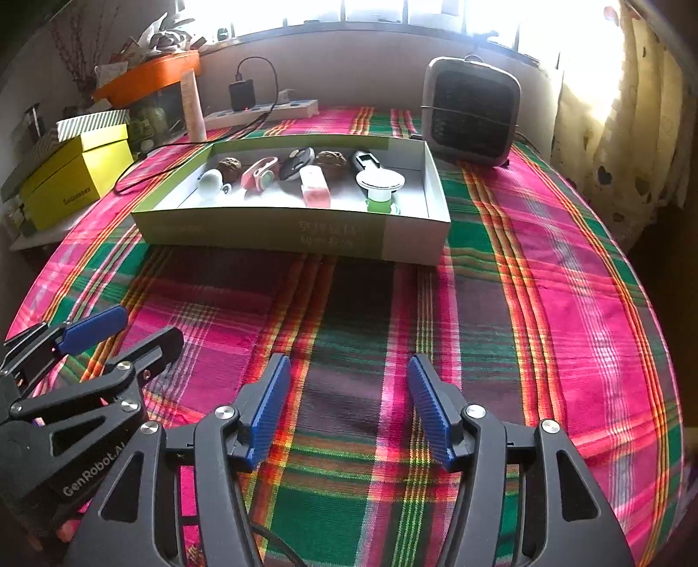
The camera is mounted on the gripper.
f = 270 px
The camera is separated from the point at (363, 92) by 49.6cm.
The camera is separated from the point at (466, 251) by 17.8cm.
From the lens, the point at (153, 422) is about 6.1cm away.
